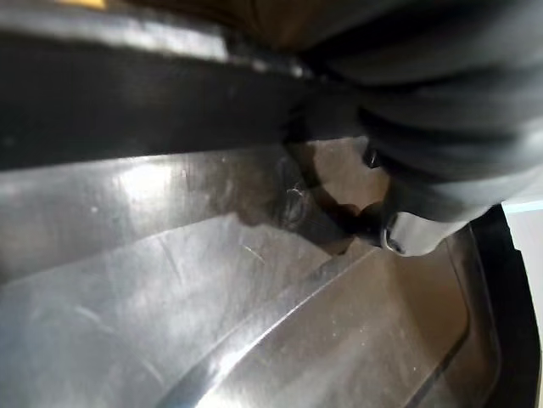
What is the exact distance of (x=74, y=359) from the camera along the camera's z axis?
7.2 cm

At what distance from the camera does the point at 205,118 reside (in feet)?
0.263

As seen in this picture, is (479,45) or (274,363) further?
(274,363)

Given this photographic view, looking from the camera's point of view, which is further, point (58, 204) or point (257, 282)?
point (257, 282)

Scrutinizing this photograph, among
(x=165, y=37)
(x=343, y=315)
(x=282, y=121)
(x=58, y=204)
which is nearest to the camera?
(x=165, y=37)

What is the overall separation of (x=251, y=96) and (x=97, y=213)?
5.8 centimetres

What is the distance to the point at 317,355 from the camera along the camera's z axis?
0.361 feet

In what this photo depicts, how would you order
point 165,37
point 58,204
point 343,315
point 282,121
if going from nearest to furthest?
point 165,37 < point 58,204 < point 282,121 < point 343,315

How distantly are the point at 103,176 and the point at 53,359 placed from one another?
0.053 m

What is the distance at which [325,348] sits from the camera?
0.369 ft

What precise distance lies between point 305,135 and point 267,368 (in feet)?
0.316

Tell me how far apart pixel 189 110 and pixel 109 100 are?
0.80 inches

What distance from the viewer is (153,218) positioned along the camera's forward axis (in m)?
0.087

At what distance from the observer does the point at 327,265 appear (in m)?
0.127

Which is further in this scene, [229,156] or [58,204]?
[229,156]

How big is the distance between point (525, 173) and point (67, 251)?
11.1cm

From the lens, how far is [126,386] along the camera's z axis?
0.077 metres

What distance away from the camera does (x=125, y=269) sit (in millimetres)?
80

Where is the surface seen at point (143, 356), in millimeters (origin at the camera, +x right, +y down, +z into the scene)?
(-42, 45, 79)

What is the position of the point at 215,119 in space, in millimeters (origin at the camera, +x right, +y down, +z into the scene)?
(-20, -30, 83)

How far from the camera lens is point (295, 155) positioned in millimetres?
122

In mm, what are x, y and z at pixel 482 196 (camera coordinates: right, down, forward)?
(49, -4, 61)

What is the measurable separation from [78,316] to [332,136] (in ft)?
0.377
